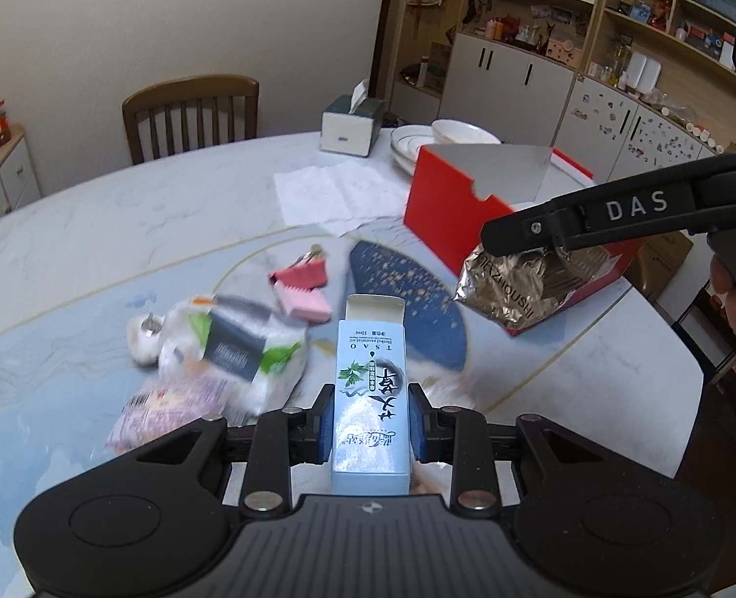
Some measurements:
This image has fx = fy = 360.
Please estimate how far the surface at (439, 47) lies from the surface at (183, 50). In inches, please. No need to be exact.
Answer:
around 87 in
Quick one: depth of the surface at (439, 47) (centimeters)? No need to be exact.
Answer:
around 233 cm
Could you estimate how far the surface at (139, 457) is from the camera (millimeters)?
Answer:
around 69 mm
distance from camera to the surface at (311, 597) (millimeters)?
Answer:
around 37 mm
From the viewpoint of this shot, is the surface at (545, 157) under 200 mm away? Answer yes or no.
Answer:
no
